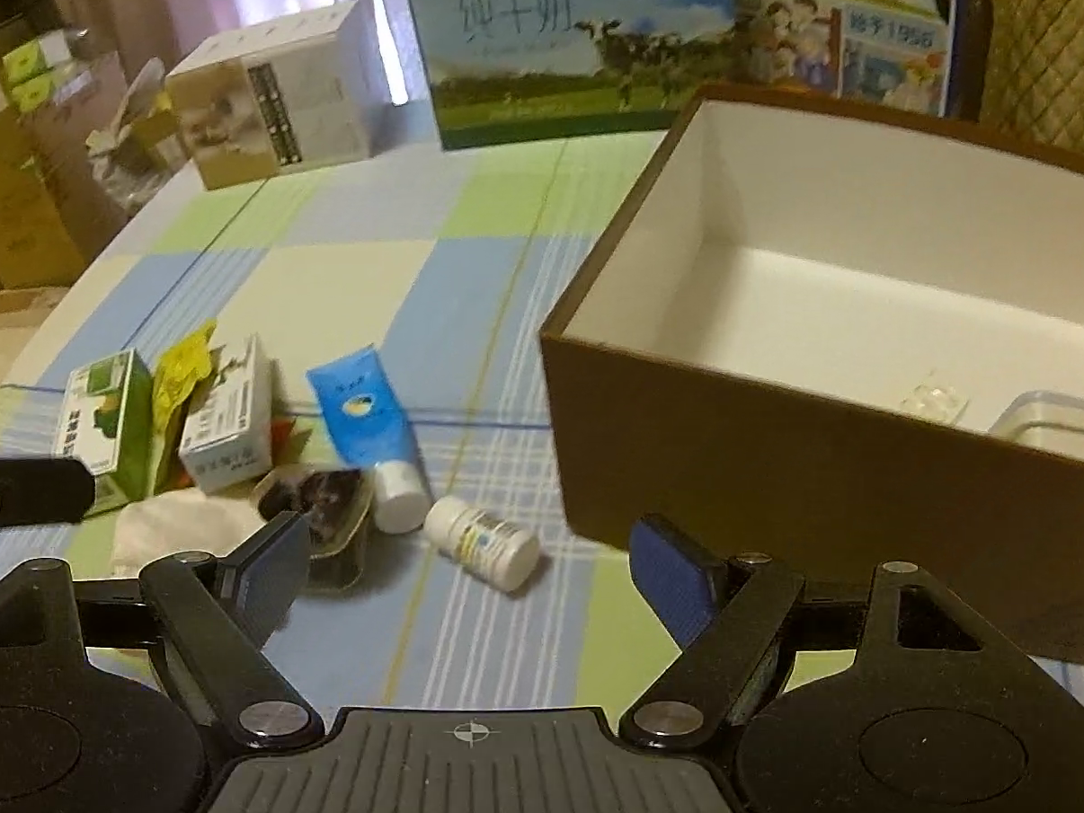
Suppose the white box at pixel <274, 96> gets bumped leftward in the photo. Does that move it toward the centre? no
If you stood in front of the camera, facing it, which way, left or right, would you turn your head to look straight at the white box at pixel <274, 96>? right
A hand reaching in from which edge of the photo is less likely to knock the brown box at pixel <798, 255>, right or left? left
